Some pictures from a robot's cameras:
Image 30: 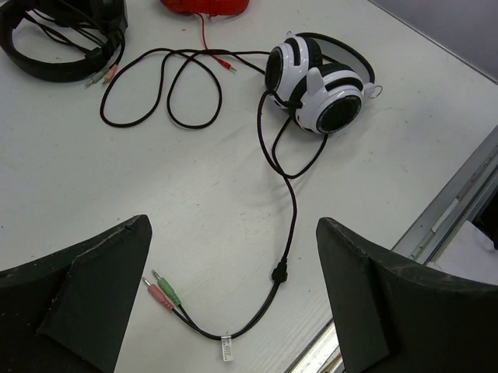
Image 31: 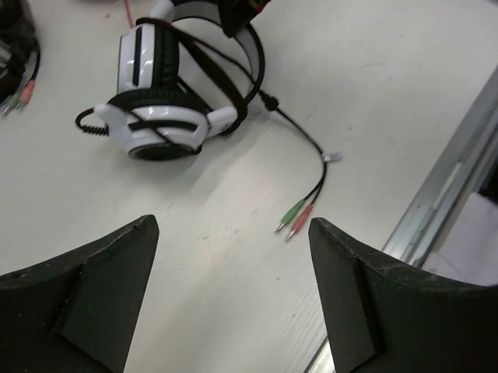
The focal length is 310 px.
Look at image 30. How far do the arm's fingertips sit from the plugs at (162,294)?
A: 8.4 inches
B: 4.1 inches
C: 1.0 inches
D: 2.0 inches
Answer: A
